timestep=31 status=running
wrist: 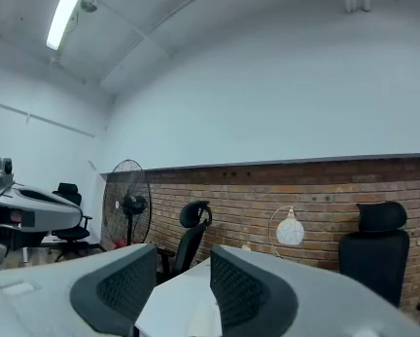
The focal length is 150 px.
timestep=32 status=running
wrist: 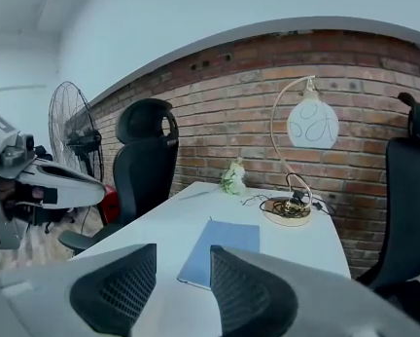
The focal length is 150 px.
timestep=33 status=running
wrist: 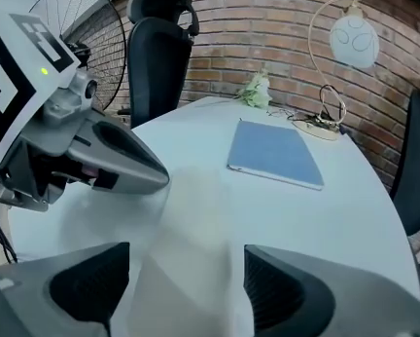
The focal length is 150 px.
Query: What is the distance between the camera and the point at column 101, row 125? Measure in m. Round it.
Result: Approx. 0.1 m
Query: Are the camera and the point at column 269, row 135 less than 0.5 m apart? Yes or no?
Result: Yes
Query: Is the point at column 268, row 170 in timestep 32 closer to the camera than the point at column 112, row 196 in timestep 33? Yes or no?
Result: No
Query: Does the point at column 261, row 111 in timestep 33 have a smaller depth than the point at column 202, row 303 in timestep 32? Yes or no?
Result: No
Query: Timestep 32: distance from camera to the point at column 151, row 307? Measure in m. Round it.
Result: Approx. 0.2 m
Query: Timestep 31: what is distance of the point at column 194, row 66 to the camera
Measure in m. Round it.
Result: Approx. 1.5 m
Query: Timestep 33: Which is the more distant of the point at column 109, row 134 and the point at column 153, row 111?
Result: The point at column 153, row 111
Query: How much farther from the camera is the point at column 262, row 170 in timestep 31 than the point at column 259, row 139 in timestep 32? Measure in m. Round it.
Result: 0.4 m
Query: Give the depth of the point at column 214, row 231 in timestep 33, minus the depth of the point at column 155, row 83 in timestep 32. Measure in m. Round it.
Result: -0.7 m
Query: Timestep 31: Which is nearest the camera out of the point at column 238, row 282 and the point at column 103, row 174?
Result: The point at column 238, row 282
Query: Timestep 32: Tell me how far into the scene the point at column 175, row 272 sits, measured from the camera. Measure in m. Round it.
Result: Approx. 0.3 m
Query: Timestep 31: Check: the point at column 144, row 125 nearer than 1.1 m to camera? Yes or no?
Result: No
